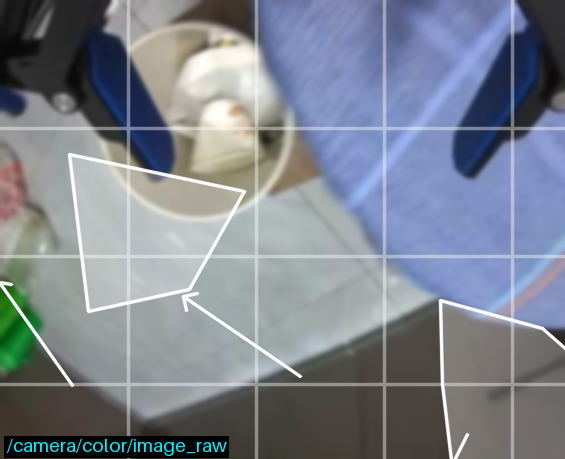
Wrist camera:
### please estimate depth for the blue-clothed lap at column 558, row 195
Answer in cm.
17.9 cm

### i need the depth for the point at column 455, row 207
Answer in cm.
19.7 cm

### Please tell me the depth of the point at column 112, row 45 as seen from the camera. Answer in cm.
7.2 cm

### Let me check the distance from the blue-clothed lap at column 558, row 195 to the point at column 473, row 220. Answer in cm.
6.8 cm

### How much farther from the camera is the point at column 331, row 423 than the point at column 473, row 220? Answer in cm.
66.4 cm

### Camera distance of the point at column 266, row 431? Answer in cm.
101.0 cm

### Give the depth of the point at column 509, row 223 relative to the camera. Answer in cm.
19.6 cm

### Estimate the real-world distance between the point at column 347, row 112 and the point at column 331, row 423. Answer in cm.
91.8 cm

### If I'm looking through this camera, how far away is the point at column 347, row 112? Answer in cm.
17.9 cm

